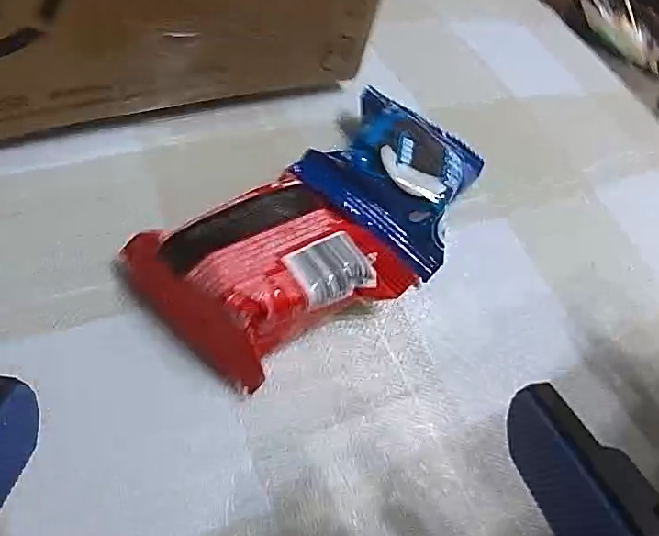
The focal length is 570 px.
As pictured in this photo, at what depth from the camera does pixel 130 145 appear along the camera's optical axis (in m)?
0.233

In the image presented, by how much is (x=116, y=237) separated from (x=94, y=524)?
0.108m

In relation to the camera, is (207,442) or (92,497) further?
(207,442)

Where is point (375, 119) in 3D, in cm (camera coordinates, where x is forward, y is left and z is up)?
(24.4, -2.1, 6.5)

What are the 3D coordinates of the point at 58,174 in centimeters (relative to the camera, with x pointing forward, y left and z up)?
(21.5, 11.3, 3.8)

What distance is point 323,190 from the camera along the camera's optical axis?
0.702ft

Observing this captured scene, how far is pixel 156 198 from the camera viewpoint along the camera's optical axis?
222mm

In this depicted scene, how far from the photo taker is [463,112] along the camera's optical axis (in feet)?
1.006

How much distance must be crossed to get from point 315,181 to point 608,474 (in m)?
0.161

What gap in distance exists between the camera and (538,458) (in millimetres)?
98

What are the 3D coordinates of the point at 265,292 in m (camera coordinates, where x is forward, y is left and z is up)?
(0.183, 0.021, -0.008)

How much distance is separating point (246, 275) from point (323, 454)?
65mm

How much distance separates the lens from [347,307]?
0.708ft

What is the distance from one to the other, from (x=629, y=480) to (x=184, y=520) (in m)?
0.129

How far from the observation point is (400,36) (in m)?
0.336

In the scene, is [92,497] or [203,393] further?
[203,393]

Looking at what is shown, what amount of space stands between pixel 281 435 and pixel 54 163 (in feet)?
0.476

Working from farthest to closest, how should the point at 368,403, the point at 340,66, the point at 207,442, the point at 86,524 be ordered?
the point at 340,66
the point at 368,403
the point at 207,442
the point at 86,524

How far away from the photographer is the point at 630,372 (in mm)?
232

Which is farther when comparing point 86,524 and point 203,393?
point 203,393

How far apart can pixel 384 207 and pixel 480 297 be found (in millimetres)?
59

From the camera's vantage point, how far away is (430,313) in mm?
224

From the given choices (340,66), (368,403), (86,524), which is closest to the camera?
(86,524)
